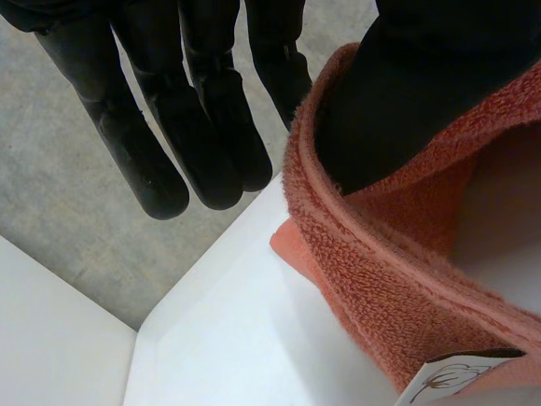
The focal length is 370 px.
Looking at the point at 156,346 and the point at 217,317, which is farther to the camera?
the point at 156,346

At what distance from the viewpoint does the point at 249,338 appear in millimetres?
322

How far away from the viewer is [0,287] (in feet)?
1.540

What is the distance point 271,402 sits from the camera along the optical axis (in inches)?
9.57

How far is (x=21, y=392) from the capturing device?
0.368 meters

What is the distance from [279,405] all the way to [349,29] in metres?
0.625

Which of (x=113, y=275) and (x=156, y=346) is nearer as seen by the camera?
(x=156, y=346)

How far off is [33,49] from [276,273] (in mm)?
504

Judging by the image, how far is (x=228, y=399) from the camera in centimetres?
28.2

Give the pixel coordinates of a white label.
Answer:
(447, 378)

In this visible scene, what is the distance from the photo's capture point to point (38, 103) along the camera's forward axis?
559mm

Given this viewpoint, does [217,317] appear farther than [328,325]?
Yes

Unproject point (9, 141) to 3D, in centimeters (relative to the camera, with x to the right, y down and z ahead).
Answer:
(-40.6, -9.6, 55.8)

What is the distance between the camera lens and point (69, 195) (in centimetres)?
59.3

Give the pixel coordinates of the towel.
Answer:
(372, 265)

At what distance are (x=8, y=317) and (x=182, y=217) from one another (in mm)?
290

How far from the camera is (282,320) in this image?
0.997 feet

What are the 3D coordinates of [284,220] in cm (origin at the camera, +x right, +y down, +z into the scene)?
(1.7, 2.3, 46.7)

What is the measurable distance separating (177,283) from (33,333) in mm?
243
